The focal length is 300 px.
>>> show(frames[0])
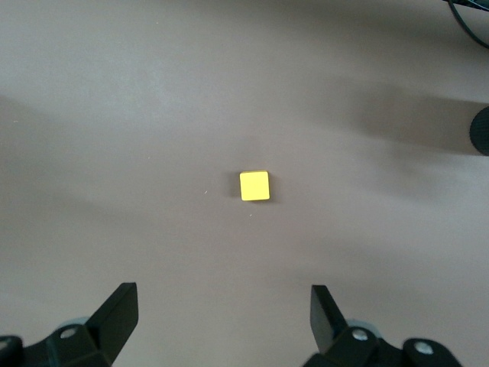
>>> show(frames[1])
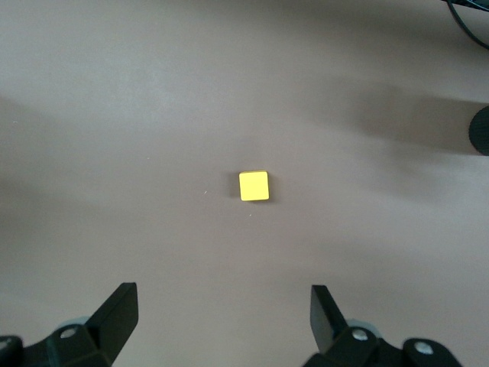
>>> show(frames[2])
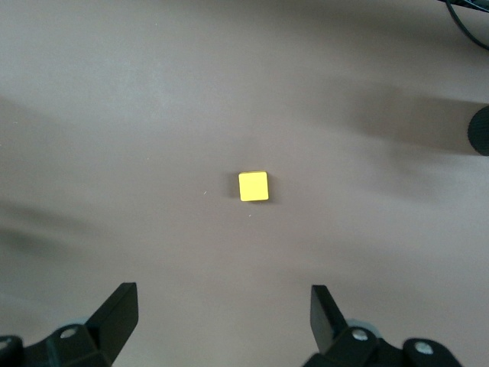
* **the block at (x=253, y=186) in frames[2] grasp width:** 5.4 cm
